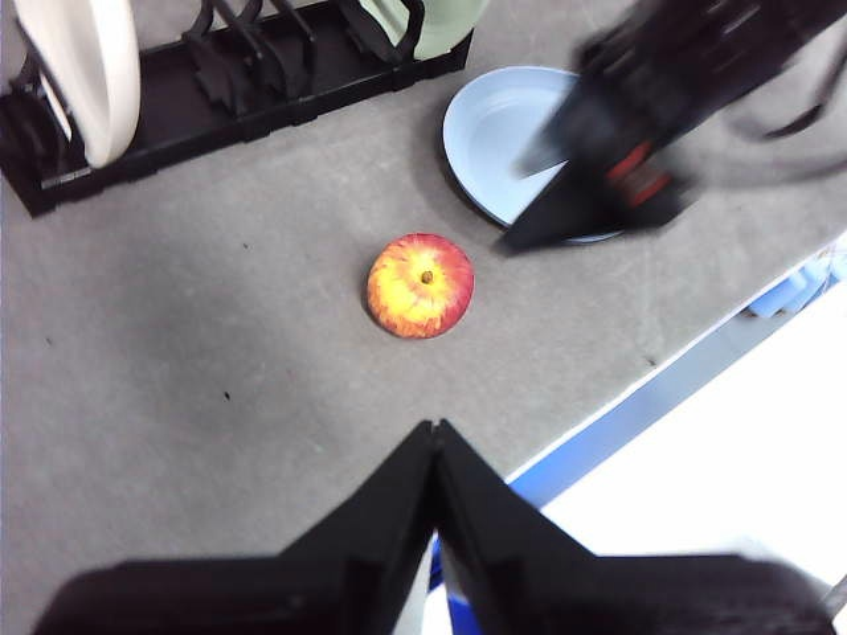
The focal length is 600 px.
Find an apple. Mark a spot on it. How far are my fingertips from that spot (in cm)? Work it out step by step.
Where the fingertips would meet: pixel (438, 462), depth: about 12.3 cm
Apple: pixel (420, 283), depth: about 43.5 cm
Forward = object depth - fingertip depth = 43.5 - 12.3 = 31.2 cm
Right of the fingertips: about -1.1 cm
Down from the fingertips: about -5.5 cm
Distance = sqrt(forward^2 + right^2 + down^2) = sqrt(31.2^2 + (-1.1)^2 + (-5.5)^2) = 31.7 cm
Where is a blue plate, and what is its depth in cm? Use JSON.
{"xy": [510, 132], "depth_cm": 55.5}
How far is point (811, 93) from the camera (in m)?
0.66
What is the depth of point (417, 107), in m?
0.56
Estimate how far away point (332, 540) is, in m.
0.08
